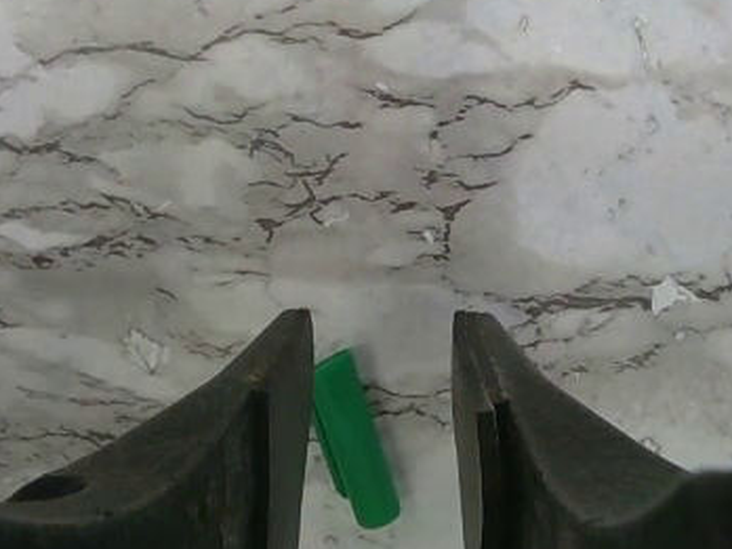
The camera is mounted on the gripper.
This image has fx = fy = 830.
point x=476, y=282 observed depth:
19.0 centimetres
the green cap at x=354, y=463 depth from viewpoint:
19.2 centimetres
point x=611, y=417–the green cap at x=354, y=463 distance:
6.1 centimetres
point x=714, y=308 observed depth:
18.5 centimetres
distance between point x=184, y=272 and point x=80, y=22:
6.1 centimetres
